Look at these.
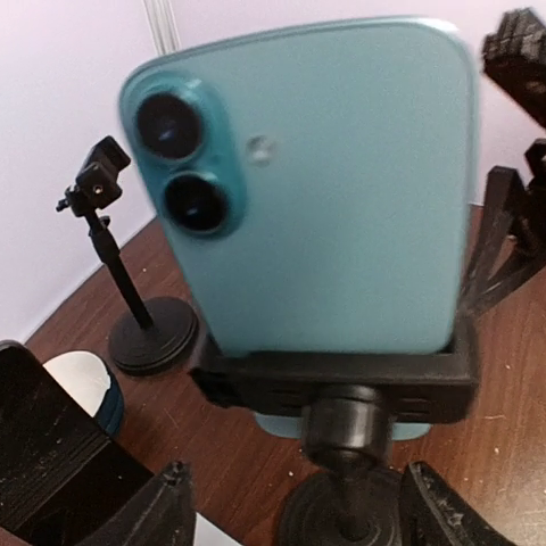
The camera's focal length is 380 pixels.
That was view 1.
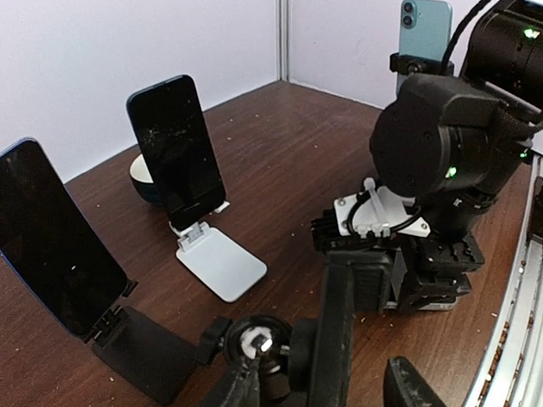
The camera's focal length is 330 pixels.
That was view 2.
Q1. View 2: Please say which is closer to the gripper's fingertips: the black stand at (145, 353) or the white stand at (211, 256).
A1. black stand

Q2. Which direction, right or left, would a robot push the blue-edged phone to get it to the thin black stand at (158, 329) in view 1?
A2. left

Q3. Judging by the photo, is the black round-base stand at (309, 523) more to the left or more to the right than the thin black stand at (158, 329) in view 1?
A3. right

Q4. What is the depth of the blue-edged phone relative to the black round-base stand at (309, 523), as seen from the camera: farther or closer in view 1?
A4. closer

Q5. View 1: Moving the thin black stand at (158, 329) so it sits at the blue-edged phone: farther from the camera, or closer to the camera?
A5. closer

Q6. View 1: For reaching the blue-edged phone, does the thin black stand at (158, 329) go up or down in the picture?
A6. up

